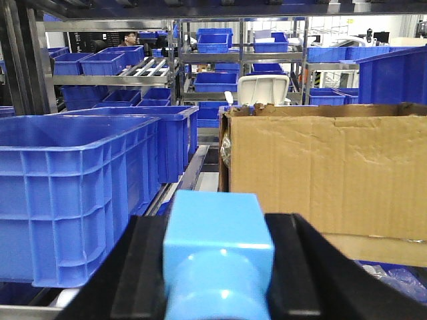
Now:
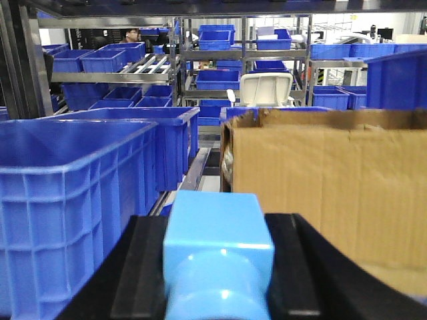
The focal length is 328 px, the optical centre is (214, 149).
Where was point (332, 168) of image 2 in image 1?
[319, 150]
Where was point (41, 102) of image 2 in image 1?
[47, 101]
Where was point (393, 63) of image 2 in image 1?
[382, 62]
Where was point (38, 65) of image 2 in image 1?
[44, 66]
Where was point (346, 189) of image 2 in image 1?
[332, 169]
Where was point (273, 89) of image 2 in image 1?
[270, 91]
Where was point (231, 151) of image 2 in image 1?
[229, 137]
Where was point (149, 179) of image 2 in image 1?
[152, 169]
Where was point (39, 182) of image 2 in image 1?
[60, 159]
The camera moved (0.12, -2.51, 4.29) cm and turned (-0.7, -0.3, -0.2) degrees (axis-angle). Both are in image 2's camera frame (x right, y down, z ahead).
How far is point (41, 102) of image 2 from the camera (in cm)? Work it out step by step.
In image 1: (47, 101)
Lens distortion: small
Corrected for the turn = (47, 101) rotated by (0.7, 0.3, 0.2) degrees = (49, 96)
Shift in x = 49 − 41 = 8 px, too small to triangulate
Estimated depth ≈ 94.8 cm
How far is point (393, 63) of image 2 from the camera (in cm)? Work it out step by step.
In image 1: (382, 62)
Lens distortion: small
Corrected for the turn = (382, 62) rotated by (0.7, 0.3, 0.2) degrees = (385, 58)
Shift in x = 385 − 393 = -8 px, too small to triangulate
Estimated depth ≈ 92.6 cm
